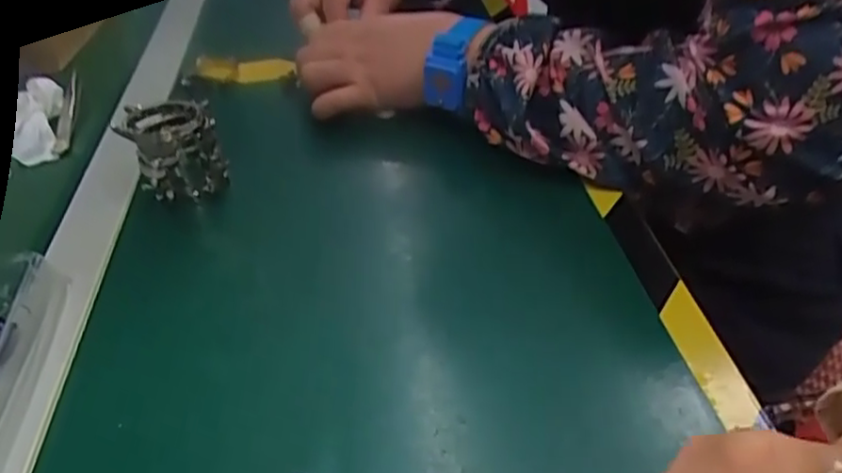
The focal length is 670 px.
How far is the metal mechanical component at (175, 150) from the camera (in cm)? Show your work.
Opposite edges: (110, 127), (214, 127)
Physical size ~ 6.6 cm
Apparent size = 214 - 110 = 104 px
Depth = focal length * physical size / apparent size = 670 * 6.6 / 104 = 42.5 cm
